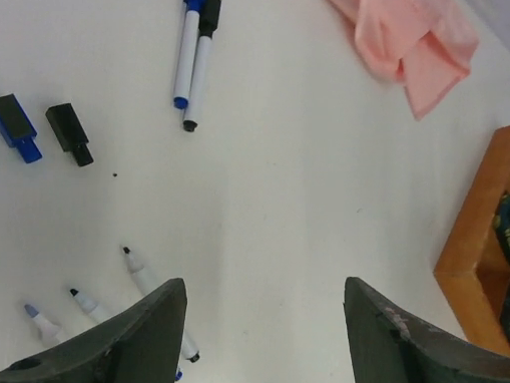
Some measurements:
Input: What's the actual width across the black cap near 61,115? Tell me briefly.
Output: The width of the black cap near 61,115 is 14 mm.
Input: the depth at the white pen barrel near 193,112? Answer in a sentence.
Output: The picture puts the white pen barrel near 193,112 at a depth of 265 mm.
